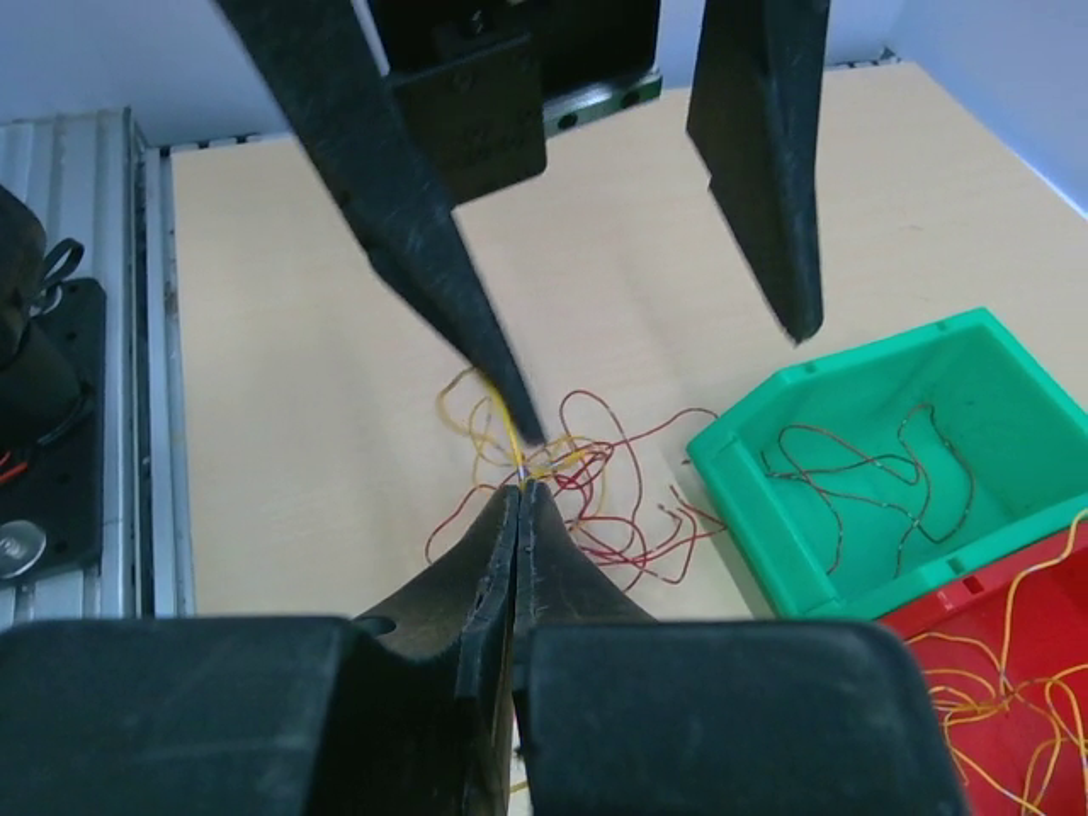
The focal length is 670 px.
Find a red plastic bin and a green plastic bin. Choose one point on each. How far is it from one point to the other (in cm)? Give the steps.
Red plastic bin: pixel (1048, 645), depth ≈ 34.2 cm
Green plastic bin: pixel (1010, 424), depth ≈ 36.5 cm
Offset in the image plane ≈ 11.4 cm
Depth offset = 36.5 - 34.2 = 2.3 cm
Distance = √(offset in the image plane² + depth offset²) = √(11.4² + 2.3²) = 11.6 cm
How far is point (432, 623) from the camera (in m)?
0.07
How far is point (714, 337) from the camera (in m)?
0.45
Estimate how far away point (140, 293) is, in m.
0.43
